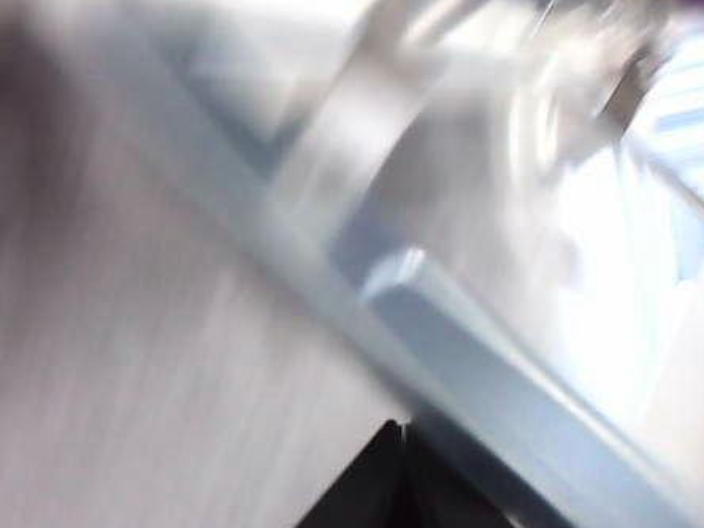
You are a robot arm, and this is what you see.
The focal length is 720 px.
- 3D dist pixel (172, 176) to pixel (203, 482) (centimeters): 8.3
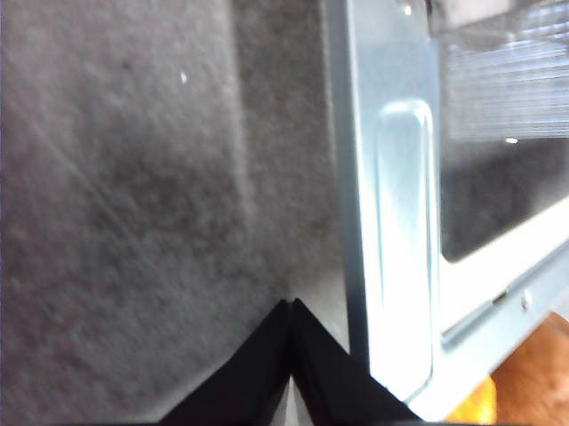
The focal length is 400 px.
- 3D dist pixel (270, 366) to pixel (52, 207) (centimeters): 5.6
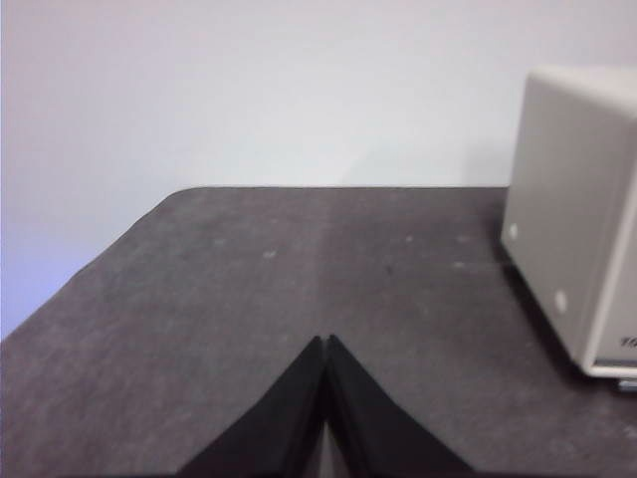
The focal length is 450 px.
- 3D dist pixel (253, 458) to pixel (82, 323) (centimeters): 41.3
